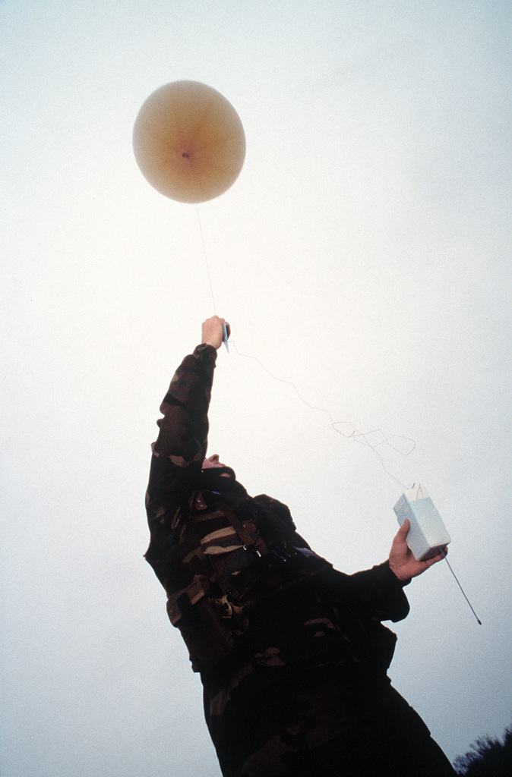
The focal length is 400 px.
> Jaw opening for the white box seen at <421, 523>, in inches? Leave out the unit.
3.5
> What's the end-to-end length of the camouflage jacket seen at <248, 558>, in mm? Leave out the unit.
753
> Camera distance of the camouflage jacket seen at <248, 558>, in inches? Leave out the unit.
35.9
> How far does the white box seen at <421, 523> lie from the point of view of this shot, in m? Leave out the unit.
0.861
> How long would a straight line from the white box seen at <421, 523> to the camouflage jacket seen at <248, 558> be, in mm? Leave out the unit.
395
